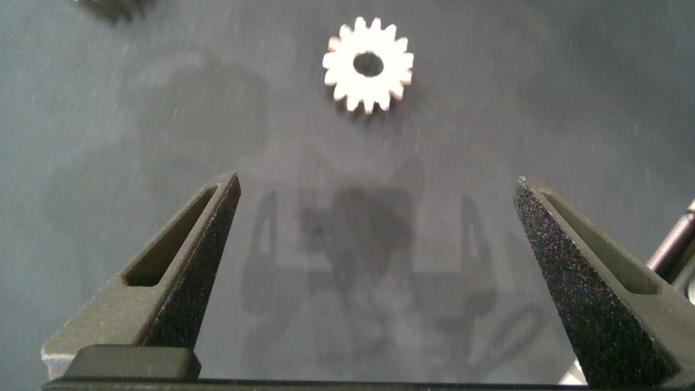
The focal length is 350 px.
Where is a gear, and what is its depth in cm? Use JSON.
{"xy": [367, 61], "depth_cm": 16.9}
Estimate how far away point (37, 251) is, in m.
0.178
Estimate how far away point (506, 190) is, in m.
0.193
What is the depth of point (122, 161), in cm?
18.1
